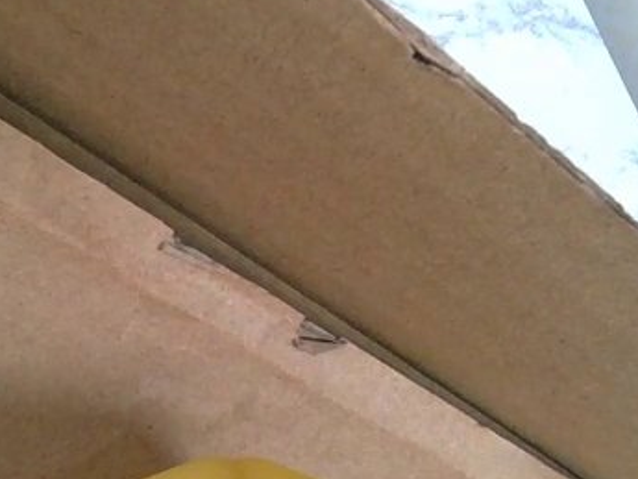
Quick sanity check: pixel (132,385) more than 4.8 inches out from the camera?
No
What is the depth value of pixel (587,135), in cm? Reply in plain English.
The z-distance from the camera to pixel (587,135) is 56.2 centimeters.
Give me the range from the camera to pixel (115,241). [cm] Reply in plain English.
The range from the camera to pixel (115,241) is 9.7 centimeters.
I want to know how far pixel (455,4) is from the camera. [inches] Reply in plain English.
Measured from the camera, pixel (455,4) is 20.6 inches away.
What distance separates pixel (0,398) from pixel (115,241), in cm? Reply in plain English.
The vector from pixel (0,398) to pixel (115,241) has a length of 2.6 centimeters.
